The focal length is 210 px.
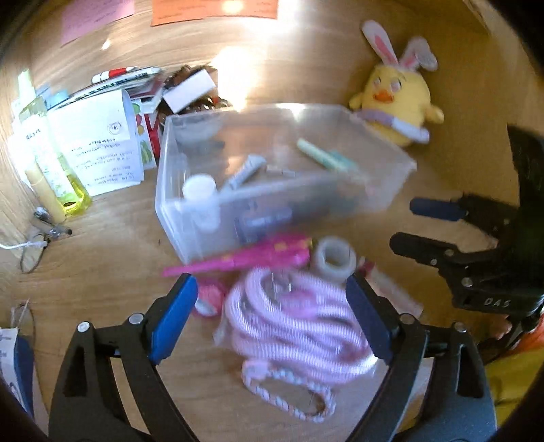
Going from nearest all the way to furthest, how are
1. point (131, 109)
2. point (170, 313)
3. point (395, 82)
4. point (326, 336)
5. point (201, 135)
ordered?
point (170, 313) → point (326, 336) → point (131, 109) → point (201, 135) → point (395, 82)

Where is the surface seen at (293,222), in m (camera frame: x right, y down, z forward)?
(0.020, 0.002, 0.191)

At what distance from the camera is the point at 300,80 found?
13.28 inches

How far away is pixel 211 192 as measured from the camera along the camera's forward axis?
163 millimetres

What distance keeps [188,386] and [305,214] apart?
17.6cm

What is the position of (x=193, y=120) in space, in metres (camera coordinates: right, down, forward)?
(-0.096, -0.122, 0.223)

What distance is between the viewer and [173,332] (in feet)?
0.239

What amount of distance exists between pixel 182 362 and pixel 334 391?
0.116 meters

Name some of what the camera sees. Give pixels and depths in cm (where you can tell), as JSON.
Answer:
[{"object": "white tube", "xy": [242, 173], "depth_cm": 23.7}, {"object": "yellow bottle", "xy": [50, 160]}, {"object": "coiled pink rope", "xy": [292, 326]}, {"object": "yellow bunny-eared chick plush", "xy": [397, 99], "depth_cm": 27.8}, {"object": "tape roll", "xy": [335, 260], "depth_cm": 16.7}, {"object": "clear plastic bin", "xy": [176, 204]}]

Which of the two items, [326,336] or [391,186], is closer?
[326,336]

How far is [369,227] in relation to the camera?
22.2 cm

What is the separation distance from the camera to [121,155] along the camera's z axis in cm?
19.8

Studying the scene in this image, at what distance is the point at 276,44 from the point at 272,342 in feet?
1.362

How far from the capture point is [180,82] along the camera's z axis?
215 mm

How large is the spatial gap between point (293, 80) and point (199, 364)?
1.450 feet

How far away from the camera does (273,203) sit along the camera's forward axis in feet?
0.513

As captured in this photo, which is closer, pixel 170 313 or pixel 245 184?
pixel 170 313

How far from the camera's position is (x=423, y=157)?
36.6cm
